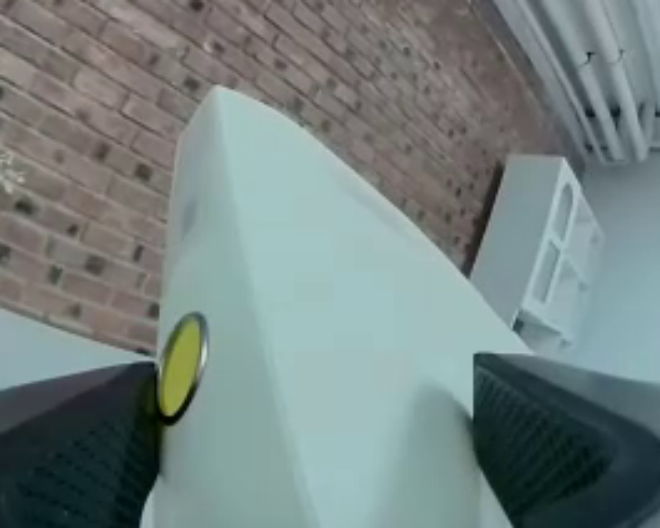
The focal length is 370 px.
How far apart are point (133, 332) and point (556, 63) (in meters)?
2.15

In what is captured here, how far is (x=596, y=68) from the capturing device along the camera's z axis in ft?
4.99

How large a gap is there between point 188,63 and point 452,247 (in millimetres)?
1223

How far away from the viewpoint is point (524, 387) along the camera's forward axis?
7.8 cm

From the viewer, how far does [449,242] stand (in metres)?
1.53

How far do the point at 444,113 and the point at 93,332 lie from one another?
1363mm

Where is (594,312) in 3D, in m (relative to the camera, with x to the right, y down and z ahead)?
(1.661, 0.366, 2.140)

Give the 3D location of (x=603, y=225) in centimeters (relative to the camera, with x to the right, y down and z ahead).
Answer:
(184.6, -19.3, 221.2)

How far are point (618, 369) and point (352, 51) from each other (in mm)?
2324

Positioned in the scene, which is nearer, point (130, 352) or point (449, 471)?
point (449, 471)

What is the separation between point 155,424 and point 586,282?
2.37m

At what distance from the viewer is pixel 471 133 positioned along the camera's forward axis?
4.837 ft

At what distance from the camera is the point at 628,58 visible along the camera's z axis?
1.67 meters

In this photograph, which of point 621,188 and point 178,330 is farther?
point 621,188

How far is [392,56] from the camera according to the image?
1125 mm

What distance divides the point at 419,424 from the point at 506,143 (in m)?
1.89

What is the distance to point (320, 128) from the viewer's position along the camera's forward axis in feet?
3.39

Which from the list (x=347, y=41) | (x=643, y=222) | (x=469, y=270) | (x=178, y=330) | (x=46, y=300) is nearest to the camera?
(x=178, y=330)

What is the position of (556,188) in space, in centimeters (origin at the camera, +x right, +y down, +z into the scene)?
(93.2, -28.2, 138.3)

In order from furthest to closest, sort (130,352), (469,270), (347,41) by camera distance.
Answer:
(469,270), (347,41), (130,352)

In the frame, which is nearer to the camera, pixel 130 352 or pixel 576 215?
pixel 130 352

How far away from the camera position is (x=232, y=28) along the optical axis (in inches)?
31.72

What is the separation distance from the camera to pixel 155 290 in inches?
34.48
